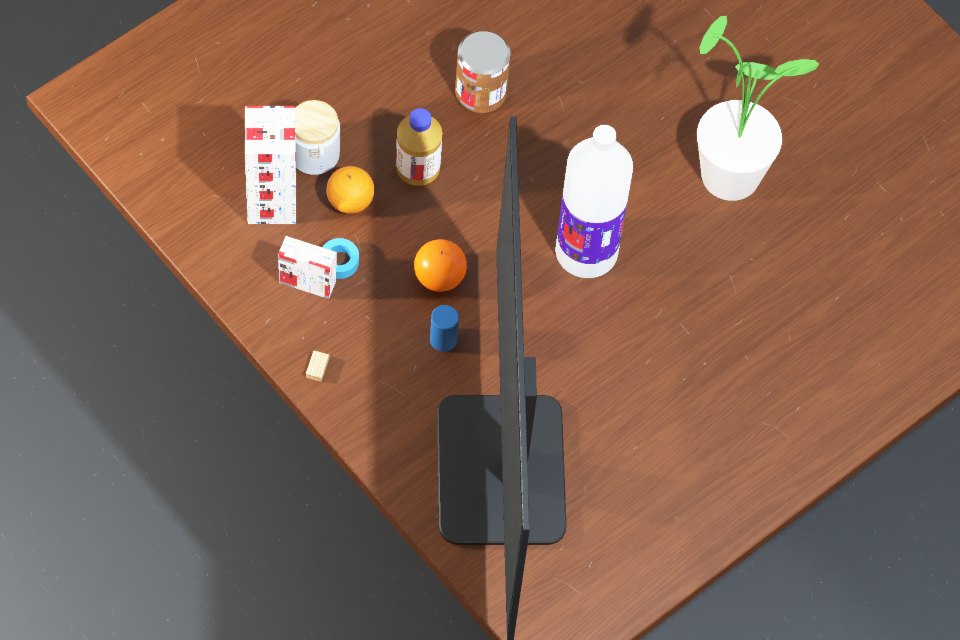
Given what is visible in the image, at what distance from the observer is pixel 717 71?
176.45 inches

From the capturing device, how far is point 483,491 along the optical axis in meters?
4.140

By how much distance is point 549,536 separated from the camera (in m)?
4.114

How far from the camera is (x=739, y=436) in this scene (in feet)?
13.803

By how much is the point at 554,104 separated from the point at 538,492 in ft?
2.029

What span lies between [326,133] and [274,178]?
0.389ft

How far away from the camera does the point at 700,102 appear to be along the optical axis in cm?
445.6

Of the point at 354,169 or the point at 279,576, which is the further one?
the point at 279,576

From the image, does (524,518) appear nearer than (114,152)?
Yes

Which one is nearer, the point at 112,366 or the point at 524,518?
the point at 524,518

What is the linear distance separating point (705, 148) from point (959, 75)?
1.475ft

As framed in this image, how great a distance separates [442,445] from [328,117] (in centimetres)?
49.7

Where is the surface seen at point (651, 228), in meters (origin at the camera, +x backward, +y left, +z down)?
(-4.354, -0.241, -0.129)

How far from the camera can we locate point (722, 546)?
4.129 m

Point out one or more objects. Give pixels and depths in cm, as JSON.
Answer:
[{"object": "box", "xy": [307, 267], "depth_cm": 421.9}, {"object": "block", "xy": [317, 366], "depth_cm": 421.4}]

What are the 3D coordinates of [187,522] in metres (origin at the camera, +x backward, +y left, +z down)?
(-4.794, 0.453, 0.314)

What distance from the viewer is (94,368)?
16.113 ft

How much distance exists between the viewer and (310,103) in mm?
4313
